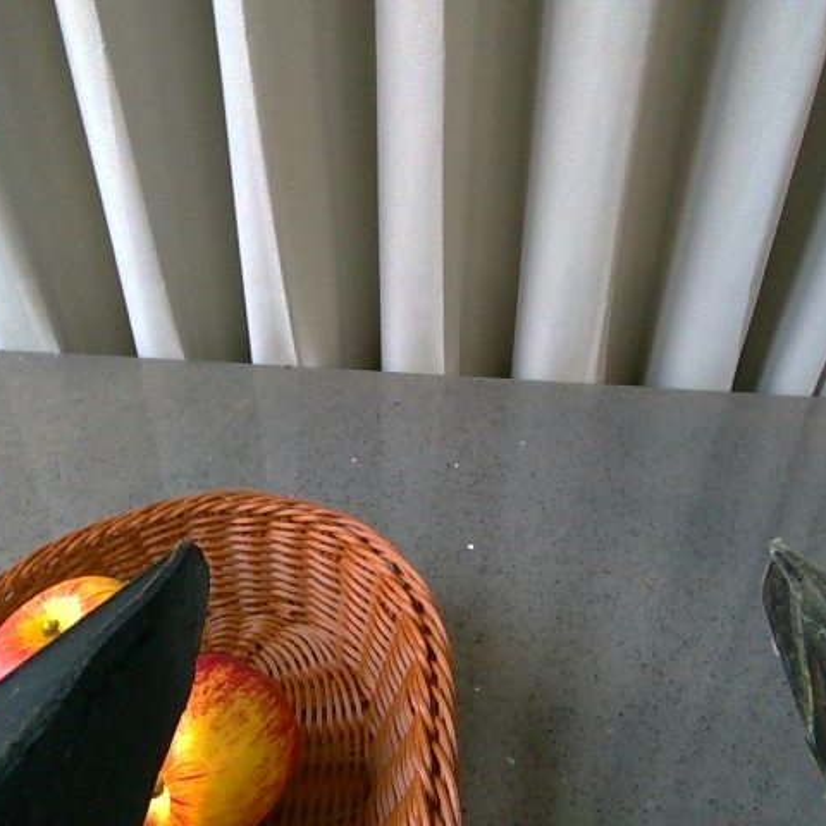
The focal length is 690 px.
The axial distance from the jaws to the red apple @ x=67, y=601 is 0.156 m.
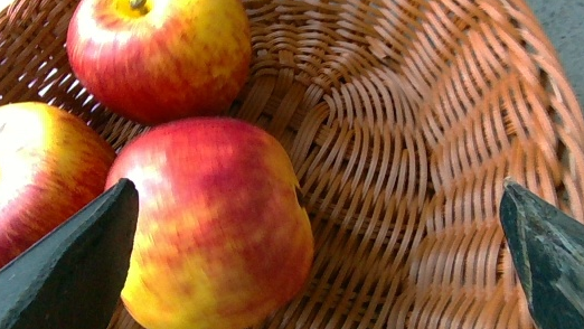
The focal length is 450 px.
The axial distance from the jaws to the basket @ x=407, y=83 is 0.125 m.
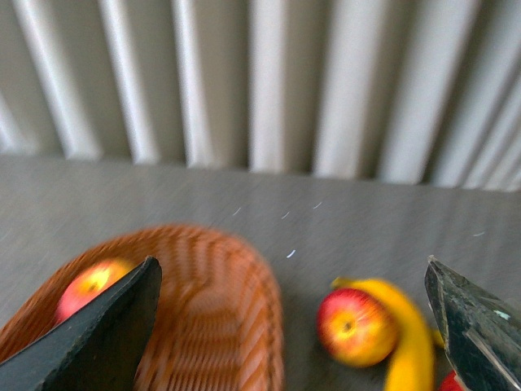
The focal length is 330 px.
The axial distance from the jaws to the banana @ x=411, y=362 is 0.094 m.
